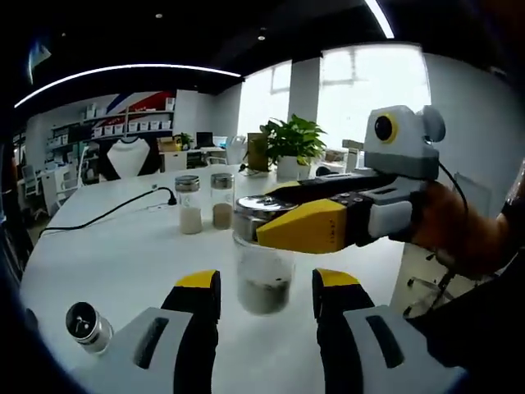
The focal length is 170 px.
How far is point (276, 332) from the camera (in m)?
0.157
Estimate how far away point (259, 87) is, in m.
3.354
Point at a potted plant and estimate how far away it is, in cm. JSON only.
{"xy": [294, 143], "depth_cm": 88.2}
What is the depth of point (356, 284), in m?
0.072
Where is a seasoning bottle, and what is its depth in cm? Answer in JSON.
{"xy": [186, 184], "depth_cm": 32.1}
